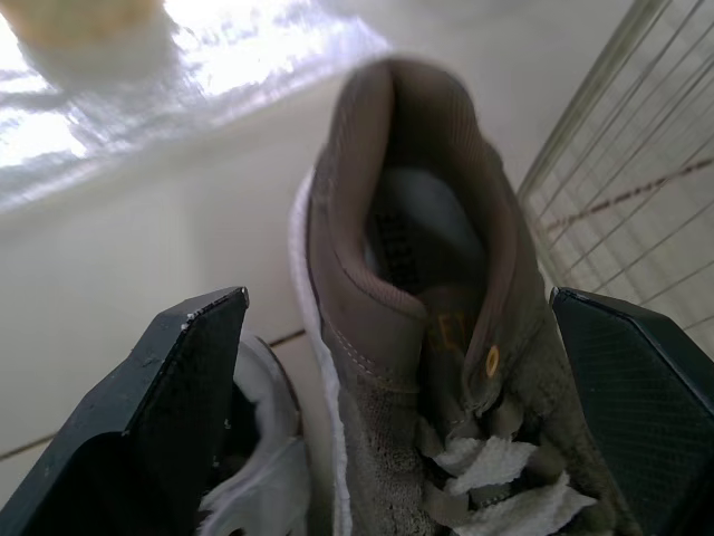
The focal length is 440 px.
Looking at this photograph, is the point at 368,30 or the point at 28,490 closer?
the point at 28,490

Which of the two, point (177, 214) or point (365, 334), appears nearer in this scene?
point (365, 334)

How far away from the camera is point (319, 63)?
24.0 centimetres

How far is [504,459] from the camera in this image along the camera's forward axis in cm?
10.6

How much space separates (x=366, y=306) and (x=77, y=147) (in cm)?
19.2

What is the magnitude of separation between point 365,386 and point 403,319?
0.02m

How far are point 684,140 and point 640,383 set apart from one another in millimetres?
209

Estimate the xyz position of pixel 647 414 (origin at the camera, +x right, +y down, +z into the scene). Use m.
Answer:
(0.044, 0.023, 0.068)

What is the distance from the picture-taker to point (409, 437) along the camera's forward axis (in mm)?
103

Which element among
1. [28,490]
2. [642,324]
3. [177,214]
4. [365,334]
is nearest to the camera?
[28,490]

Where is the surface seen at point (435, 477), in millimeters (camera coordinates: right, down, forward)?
(17, 50, 105)

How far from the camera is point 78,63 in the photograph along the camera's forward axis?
230mm

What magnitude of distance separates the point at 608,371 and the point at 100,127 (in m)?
0.24

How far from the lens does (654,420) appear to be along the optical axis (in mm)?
67

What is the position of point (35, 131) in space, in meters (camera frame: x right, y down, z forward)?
(-0.161, -0.068, 0.214)

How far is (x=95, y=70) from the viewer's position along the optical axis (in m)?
0.23

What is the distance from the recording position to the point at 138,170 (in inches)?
8.23

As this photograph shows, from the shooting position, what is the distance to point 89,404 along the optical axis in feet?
0.20

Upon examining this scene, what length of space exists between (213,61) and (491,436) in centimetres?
23.2

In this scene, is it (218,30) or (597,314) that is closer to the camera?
(597,314)

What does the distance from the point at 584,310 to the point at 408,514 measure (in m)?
0.06

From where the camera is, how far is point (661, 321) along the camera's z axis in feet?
0.24

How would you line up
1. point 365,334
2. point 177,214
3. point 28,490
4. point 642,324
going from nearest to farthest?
point 28,490
point 642,324
point 365,334
point 177,214
